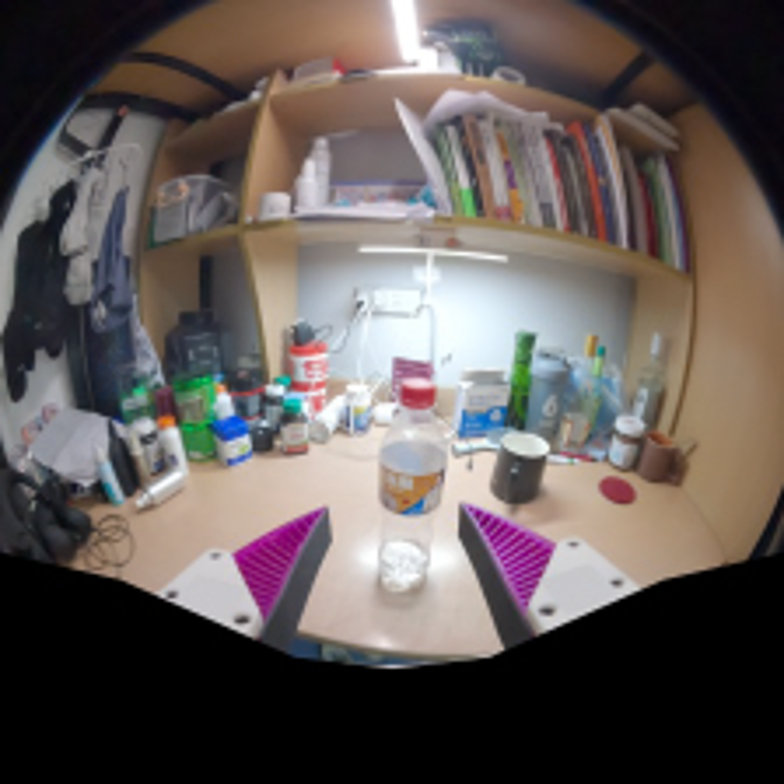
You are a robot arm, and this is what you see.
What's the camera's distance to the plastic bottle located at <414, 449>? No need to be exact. 26 cm
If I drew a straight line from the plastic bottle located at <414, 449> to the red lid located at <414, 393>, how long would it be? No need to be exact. 5 cm
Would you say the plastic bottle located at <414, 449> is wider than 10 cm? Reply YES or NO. NO
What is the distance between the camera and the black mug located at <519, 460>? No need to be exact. 46 cm
